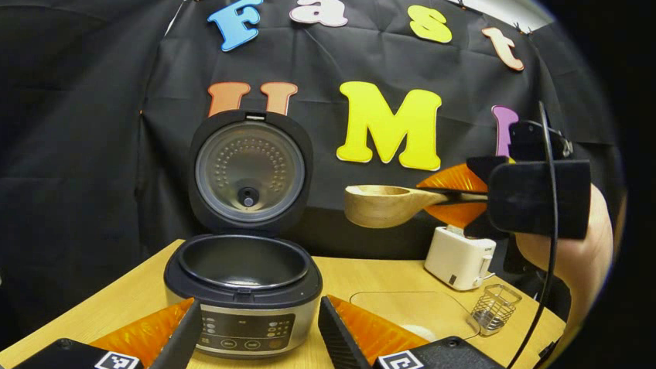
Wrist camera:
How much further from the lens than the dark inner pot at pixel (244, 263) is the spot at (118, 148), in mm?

about 213 mm

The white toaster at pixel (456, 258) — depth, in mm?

about 577 mm

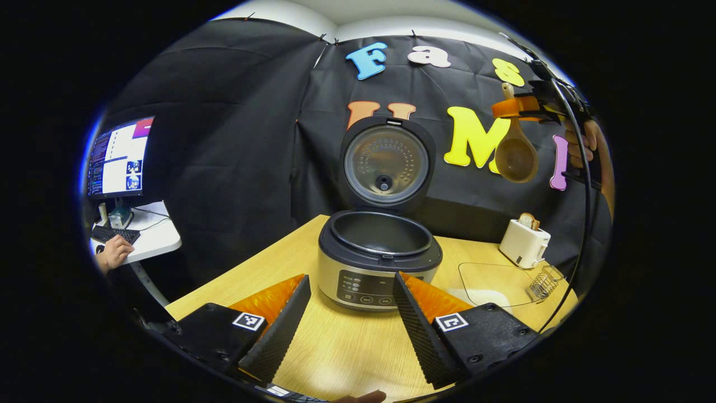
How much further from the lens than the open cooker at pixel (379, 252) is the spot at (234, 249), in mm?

about 455 mm

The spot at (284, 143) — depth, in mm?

about 774 mm

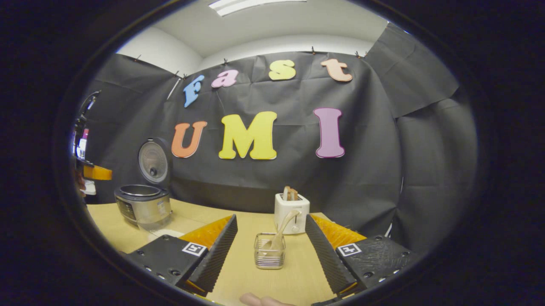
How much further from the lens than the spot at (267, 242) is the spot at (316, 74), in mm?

about 437 mm

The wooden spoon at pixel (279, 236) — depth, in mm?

about 291 mm

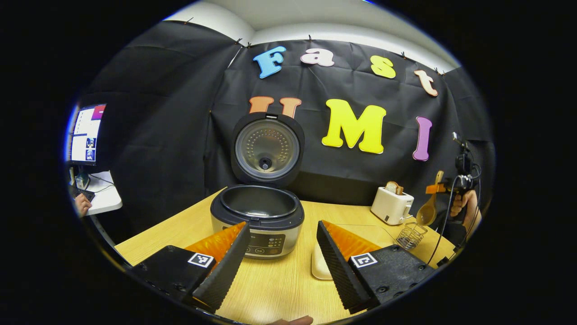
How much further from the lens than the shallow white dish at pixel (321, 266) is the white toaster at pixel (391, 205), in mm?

about 253 mm

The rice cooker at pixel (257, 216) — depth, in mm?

about 254 mm

